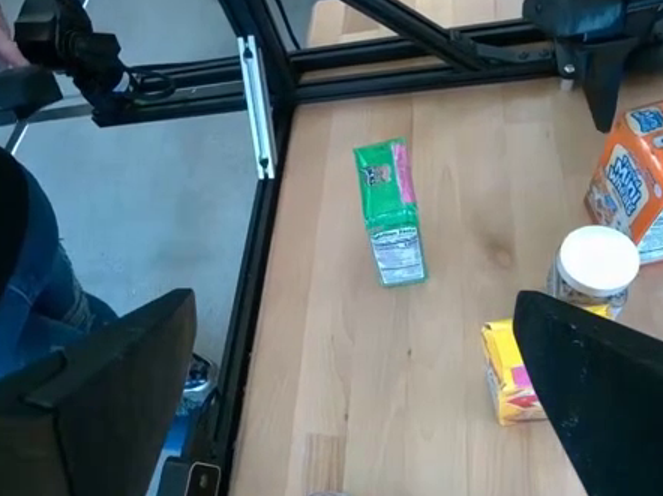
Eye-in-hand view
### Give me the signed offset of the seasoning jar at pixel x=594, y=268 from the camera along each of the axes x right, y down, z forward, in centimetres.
(17.5, 2.5, 30.2)

